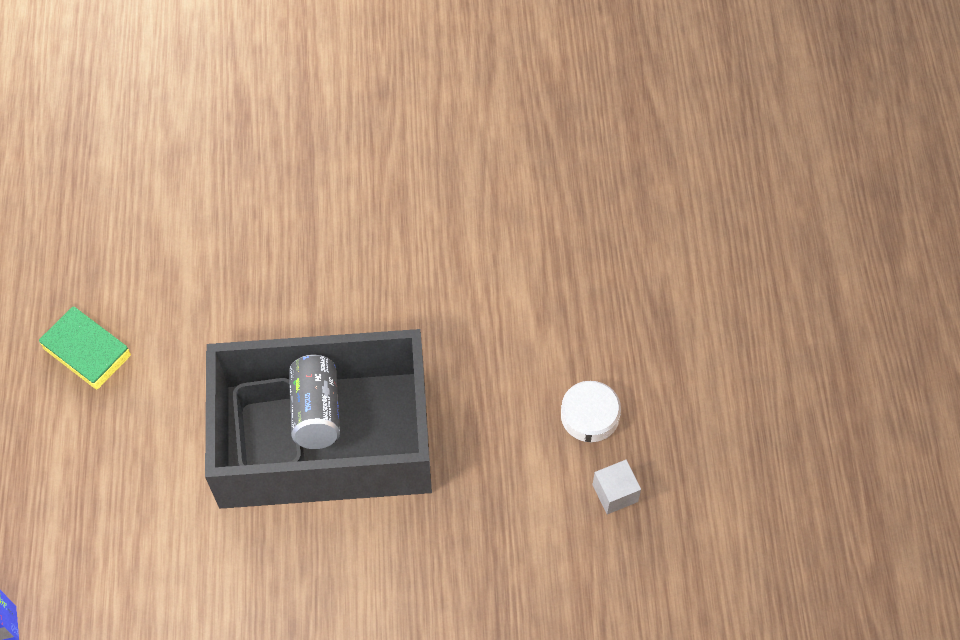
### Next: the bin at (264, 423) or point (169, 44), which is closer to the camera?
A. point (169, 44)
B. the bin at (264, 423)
B

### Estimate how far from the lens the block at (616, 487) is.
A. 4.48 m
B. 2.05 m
B

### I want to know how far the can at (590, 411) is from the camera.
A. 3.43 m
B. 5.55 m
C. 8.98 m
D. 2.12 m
D

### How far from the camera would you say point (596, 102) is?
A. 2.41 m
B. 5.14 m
A

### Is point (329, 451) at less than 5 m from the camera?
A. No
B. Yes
B

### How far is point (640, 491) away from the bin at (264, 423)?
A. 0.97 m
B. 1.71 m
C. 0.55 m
C

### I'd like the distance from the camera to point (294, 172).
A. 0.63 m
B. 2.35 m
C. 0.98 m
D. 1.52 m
B

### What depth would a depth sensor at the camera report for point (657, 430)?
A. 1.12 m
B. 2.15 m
B

